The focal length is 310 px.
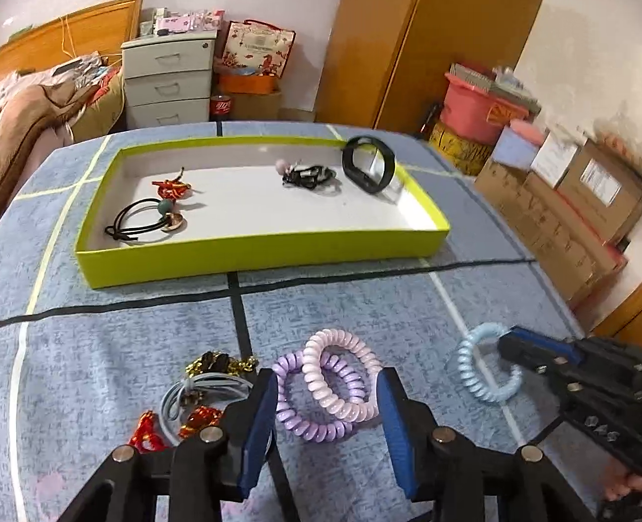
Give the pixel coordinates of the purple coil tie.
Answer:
(292, 416)

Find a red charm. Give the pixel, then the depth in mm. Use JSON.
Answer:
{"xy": [172, 187], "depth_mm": 231}

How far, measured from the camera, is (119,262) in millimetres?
156

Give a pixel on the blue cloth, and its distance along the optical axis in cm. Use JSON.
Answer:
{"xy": [98, 353], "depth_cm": 13.5}

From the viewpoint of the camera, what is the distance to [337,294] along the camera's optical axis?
203 millimetres

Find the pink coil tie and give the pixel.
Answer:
[341, 378]

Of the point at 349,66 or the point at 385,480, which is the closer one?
the point at 385,480

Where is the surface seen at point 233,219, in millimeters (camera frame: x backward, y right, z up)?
(-234, -69, 34)

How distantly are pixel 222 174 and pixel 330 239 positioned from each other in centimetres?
14.7

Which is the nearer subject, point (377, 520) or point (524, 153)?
point (377, 520)

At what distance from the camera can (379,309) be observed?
202mm

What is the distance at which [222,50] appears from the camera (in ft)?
3.951

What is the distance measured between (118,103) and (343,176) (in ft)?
3.908

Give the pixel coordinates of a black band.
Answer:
(368,163)

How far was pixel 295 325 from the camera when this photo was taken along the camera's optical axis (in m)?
0.178

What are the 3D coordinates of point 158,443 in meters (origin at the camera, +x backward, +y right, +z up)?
(-0.106, -0.076, -0.081)

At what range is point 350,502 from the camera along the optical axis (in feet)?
0.368

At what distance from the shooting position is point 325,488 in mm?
116

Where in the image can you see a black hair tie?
(143,219)

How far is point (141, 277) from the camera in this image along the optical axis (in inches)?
6.72

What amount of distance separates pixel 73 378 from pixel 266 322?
0.125 meters

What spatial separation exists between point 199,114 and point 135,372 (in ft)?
4.391

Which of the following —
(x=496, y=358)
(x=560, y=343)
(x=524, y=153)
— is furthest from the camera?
(x=524, y=153)
